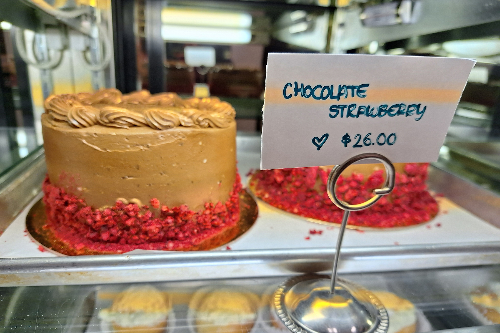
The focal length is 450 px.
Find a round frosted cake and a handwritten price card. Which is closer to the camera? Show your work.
Round frosted cake: pixel (140, 171), depth ~ 34.9 cm
Handwritten price card: pixel (358, 107), depth ~ 27.0 cm
Depths: 27.0 < 34.9
Closer: handwritten price card
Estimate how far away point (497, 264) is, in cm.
36.6
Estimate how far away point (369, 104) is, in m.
0.270
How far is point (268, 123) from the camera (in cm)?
25.7
